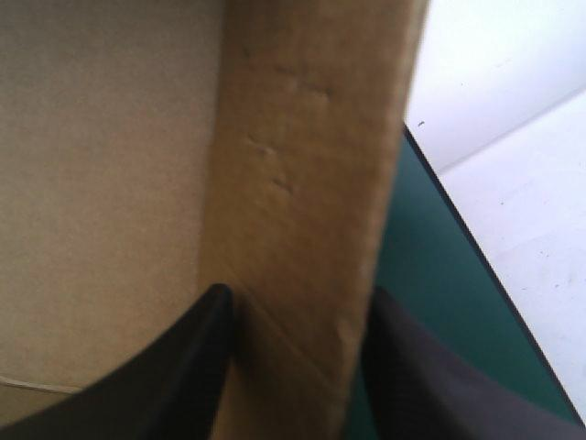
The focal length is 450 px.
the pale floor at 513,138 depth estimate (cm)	20.6
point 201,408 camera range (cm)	9.0
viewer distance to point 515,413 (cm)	6.7
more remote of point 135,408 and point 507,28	point 507,28
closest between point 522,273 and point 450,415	point 450,415
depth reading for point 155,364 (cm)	8.0
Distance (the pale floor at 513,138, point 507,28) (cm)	4.8
